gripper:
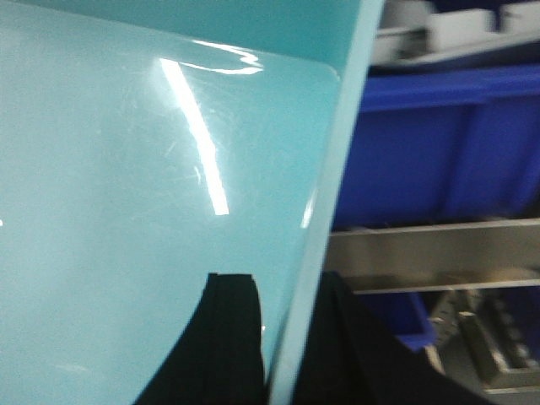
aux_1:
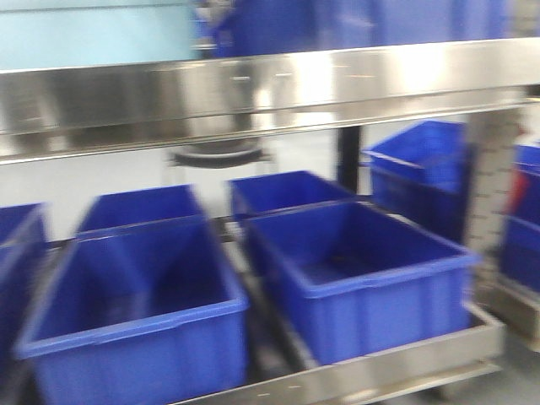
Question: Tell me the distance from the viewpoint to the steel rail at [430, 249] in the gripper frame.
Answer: 44.2 centimetres.

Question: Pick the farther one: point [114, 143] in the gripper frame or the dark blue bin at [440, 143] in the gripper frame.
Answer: The dark blue bin at [440, 143] in the gripper frame.

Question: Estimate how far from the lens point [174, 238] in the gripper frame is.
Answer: 18.4 centimetres.

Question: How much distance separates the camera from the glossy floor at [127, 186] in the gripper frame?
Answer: 18.9 centimetres.

